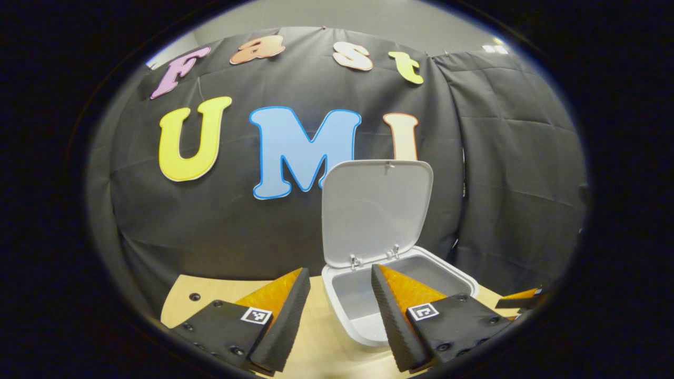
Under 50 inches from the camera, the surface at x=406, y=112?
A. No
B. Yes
B.

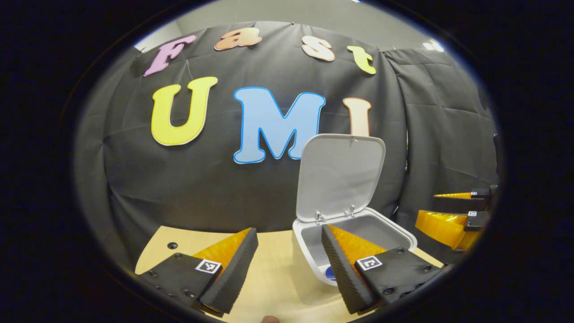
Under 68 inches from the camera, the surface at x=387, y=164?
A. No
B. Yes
B.

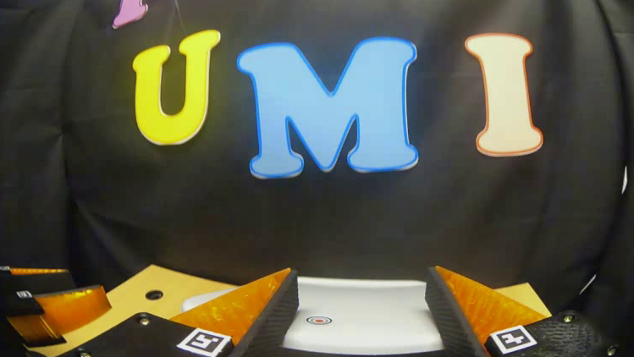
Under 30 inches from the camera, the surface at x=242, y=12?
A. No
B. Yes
B.

